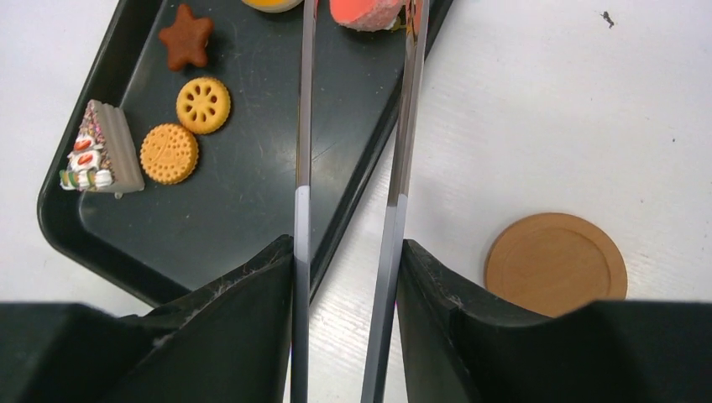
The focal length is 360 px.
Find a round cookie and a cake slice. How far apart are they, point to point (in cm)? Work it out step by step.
Round cookie: at (169, 147), depth ≈ 28.8 cm
Cake slice: at (102, 170), depth ≈ 27.2 cm
Gap across the image ≈ 4.7 cm
Depth gap = 28.8 − 27.2 = 1.6 cm
Straight-line distance = √(gap across the image² + depth gap²) = √(4.7² + 1.6²) = 5.0 cm
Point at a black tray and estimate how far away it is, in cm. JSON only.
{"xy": [161, 239], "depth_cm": 29.9}
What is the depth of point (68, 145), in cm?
28.7
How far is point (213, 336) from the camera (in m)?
0.057
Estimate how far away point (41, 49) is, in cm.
32.4
